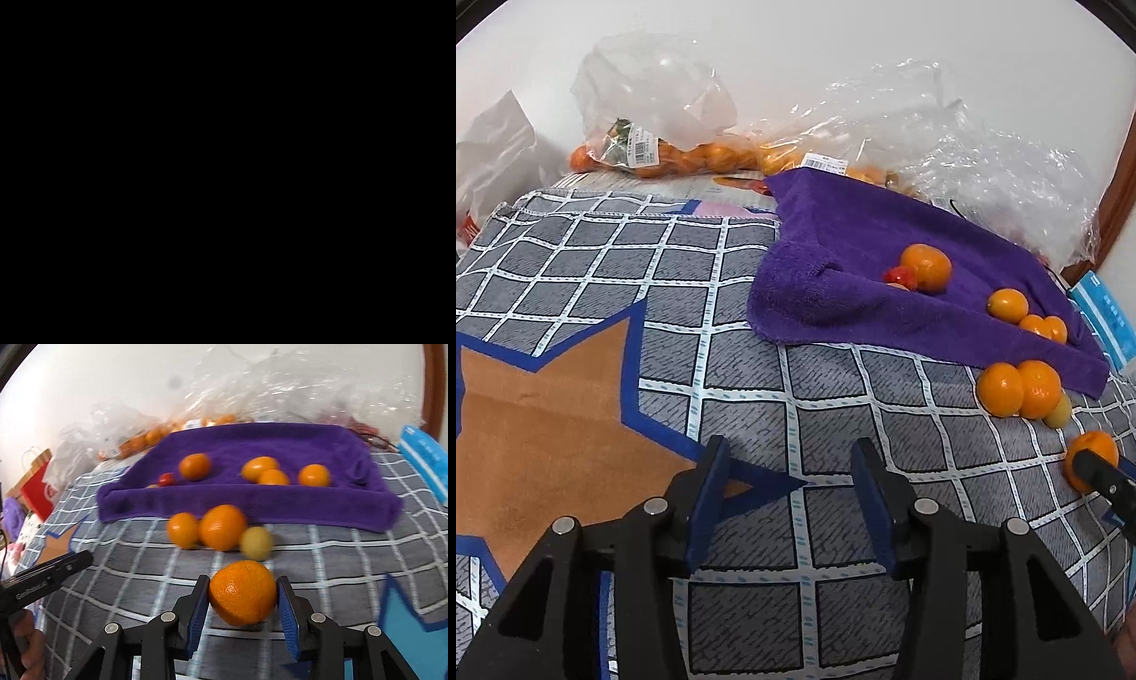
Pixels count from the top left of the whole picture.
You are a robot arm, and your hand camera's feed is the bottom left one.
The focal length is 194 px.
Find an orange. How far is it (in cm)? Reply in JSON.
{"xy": [243, 593], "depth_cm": 9.8}
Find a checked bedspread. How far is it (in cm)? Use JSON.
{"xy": [334, 550], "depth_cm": 15.2}
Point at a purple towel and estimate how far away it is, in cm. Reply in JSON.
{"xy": [271, 444], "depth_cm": 30.0}
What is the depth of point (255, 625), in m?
0.119
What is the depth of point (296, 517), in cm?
17.3
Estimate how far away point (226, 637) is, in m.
0.114
